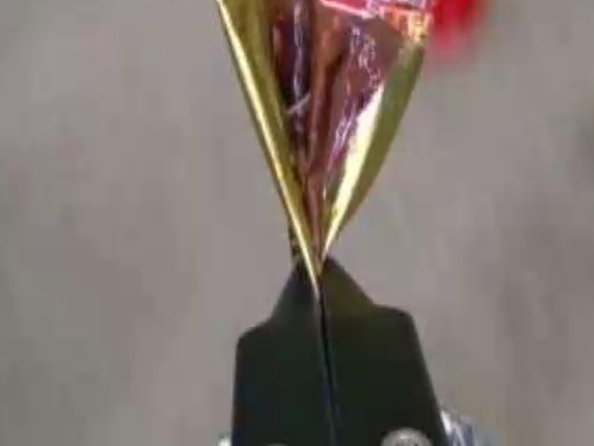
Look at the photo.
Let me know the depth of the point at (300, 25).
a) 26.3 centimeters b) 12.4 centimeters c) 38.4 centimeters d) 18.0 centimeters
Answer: b)
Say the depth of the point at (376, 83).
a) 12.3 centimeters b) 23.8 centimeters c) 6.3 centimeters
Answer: a)
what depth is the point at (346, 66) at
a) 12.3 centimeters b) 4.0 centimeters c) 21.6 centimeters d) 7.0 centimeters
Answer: a)
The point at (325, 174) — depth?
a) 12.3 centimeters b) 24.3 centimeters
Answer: a)
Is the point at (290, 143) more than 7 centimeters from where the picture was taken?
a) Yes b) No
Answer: a)
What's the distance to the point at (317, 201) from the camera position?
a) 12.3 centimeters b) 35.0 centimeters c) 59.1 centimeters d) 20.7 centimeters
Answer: a)
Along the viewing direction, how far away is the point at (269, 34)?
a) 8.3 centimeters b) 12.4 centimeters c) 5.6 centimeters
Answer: b)
